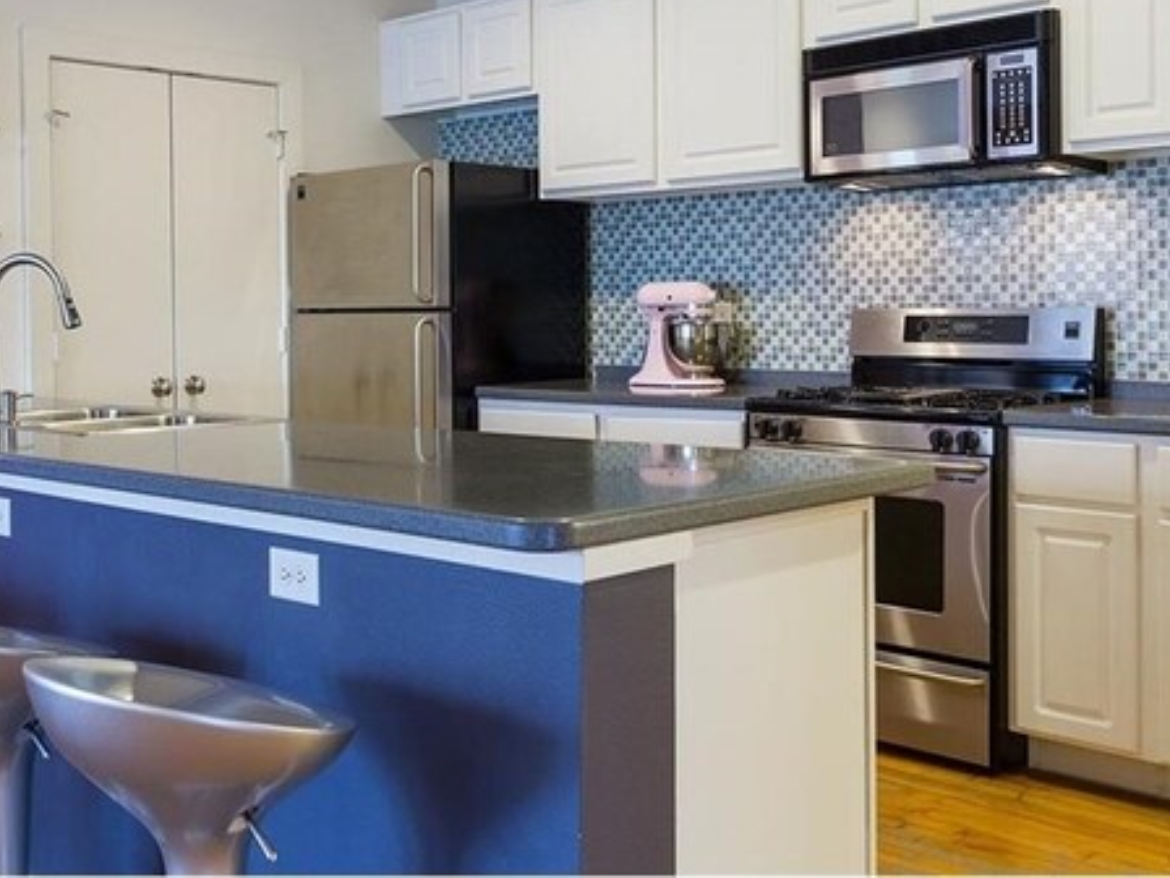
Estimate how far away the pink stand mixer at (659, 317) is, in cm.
428.9
